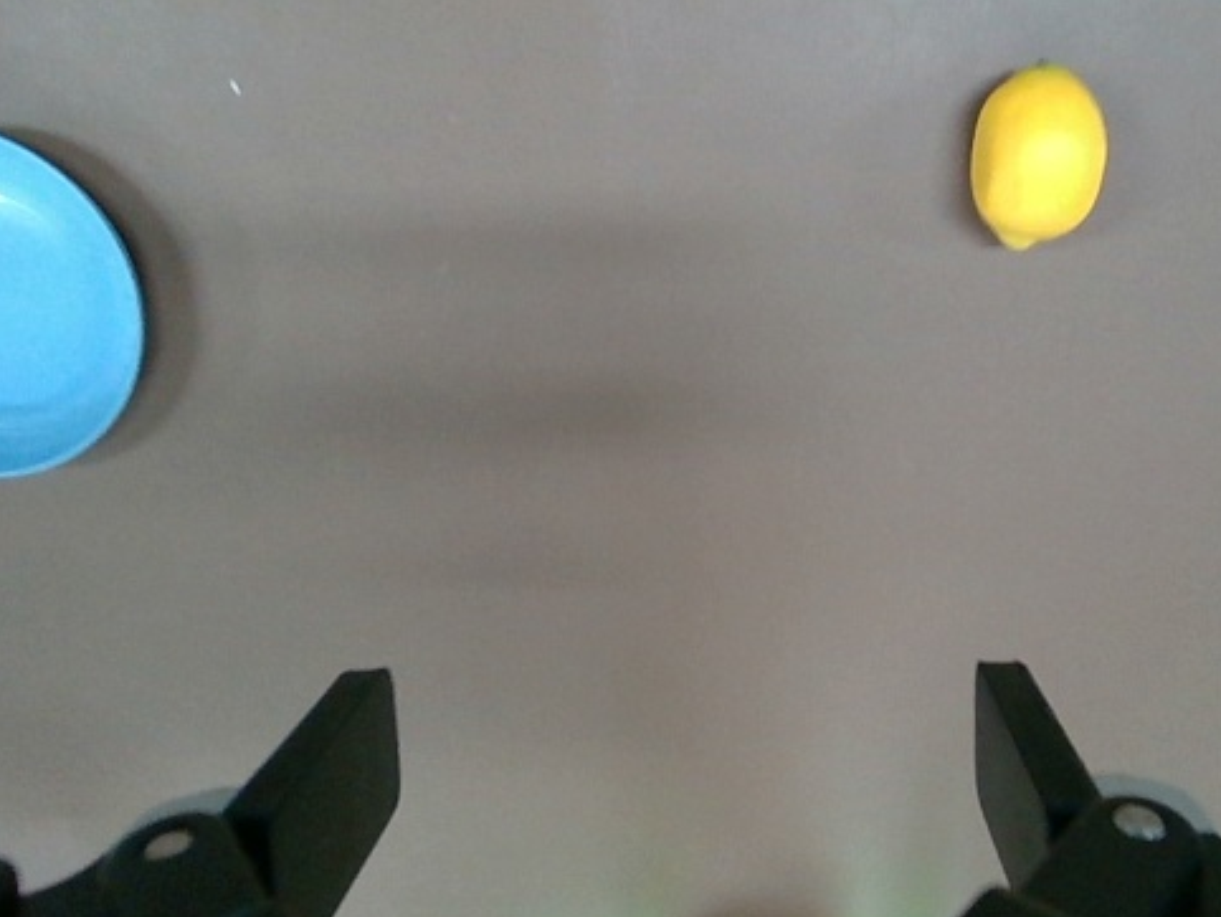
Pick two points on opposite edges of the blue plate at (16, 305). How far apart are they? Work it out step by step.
Actual span ~ 17.6 cm
Opposite edges: (40, 158), (40, 472)
Span in pixels = 472 - 158 = 314 px
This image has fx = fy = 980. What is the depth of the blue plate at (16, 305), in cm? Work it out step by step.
Depth = focal length * actual span / span in pixels = 980 * 17.6 / 314 = 54.9 cm
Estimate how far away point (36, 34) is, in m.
0.515
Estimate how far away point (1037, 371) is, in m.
0.547
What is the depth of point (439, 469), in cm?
56.9
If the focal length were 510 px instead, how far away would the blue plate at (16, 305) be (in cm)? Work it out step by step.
Depth = focal length * actual span / span in pixels = 510 * 17.6 / 314 = 28.6 cm
